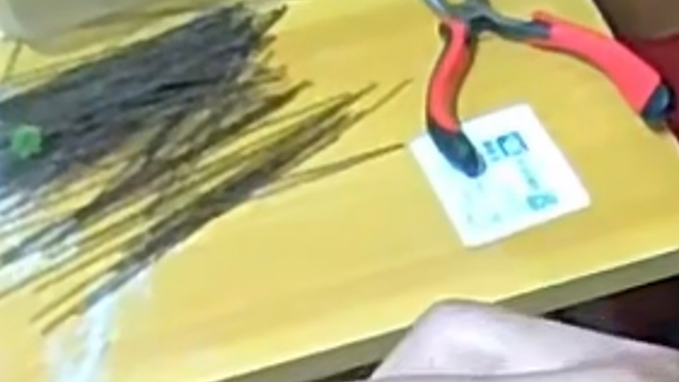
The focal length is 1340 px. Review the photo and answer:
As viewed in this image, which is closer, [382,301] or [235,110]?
[382,301]

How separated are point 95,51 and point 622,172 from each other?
9.11 inches

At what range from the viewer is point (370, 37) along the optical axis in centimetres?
56.4

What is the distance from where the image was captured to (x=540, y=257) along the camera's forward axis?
18.54 inches

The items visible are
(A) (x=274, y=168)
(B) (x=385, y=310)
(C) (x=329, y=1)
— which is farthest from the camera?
(C) (x=329, y=1)

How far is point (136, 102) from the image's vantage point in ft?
1.810

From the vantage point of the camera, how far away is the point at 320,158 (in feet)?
1.705

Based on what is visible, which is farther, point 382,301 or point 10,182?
point 10,182

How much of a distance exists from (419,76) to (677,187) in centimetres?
12.0

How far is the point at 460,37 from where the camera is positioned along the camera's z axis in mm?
538

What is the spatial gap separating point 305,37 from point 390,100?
57mm

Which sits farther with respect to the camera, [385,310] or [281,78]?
[281,78]

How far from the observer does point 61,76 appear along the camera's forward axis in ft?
1.859

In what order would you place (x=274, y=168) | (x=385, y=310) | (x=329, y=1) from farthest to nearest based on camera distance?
(x=329, y=1), (x=274, y=168), (x=385, y=310)

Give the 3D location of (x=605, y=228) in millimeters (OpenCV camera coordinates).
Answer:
(95, 13, 475)

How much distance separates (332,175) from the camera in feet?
1.679

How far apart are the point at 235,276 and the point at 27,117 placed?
124 mm

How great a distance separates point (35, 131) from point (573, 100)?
0.212 meters

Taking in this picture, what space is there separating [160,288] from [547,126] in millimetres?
158

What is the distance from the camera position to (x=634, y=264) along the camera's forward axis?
0.467m

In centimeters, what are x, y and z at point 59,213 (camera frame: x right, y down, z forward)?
(-10.5, 0.9, 51.8)

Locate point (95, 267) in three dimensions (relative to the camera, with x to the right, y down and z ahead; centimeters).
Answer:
(-8.8, 2.8, 49.7)

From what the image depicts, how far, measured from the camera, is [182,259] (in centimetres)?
49.3
